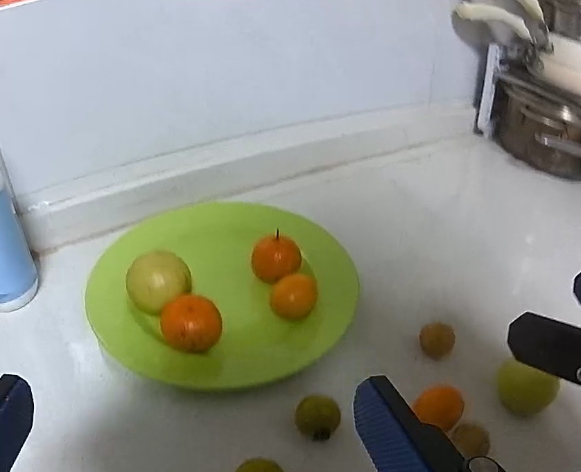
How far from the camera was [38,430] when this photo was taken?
0.22m

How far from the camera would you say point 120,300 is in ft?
1.03

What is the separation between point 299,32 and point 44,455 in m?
0.47

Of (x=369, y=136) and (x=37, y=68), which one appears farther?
(x=369, y=136)

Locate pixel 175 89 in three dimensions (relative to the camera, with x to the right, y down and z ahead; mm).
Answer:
(-109, -149, 397)

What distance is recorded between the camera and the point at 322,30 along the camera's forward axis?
17.99 inches

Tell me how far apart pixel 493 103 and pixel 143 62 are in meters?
0.58

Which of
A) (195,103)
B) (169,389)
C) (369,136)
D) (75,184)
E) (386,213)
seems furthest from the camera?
(369,136)

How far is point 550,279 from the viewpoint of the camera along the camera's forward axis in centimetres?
39.2

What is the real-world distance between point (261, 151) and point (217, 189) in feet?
0.22

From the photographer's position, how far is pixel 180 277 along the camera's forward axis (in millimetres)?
304

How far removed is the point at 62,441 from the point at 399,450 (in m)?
0.23

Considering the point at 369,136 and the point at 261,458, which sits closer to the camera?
the point at 261,458

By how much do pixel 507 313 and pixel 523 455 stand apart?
140 mm

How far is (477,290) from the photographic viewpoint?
14.63 inches

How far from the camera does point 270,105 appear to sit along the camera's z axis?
1.547 feet

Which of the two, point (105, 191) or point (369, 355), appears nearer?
point (369, 355)

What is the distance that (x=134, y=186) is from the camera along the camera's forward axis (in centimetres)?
40.9

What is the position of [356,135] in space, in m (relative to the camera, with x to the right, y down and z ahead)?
(0.090, -0.132, 0.550)

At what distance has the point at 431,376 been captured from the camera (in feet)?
0.96

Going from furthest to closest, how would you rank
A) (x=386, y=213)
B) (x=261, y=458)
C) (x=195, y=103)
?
(x=386, y=213) → (x=195, y=103) → (x=261, y=458)

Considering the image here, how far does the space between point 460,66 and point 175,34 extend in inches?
19.13

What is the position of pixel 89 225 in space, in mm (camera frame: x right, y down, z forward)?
(-202, -12, 398)
